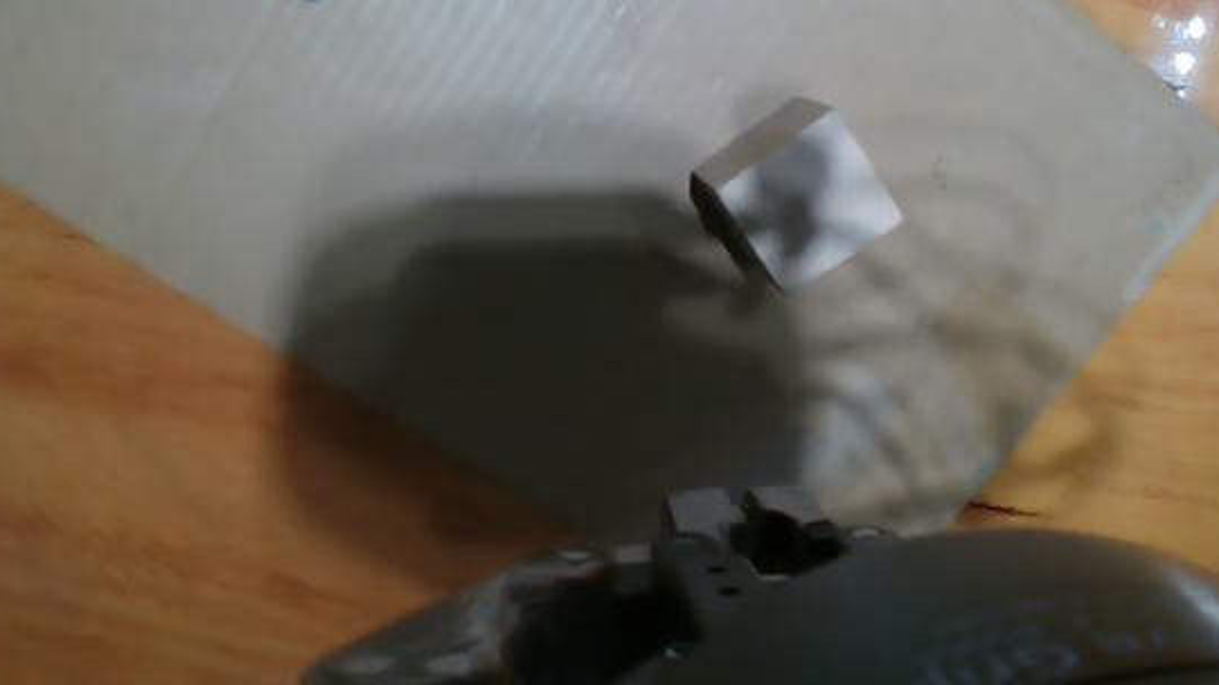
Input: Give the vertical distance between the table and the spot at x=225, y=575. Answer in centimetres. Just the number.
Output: 0.0
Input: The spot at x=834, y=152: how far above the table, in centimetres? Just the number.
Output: 5.5
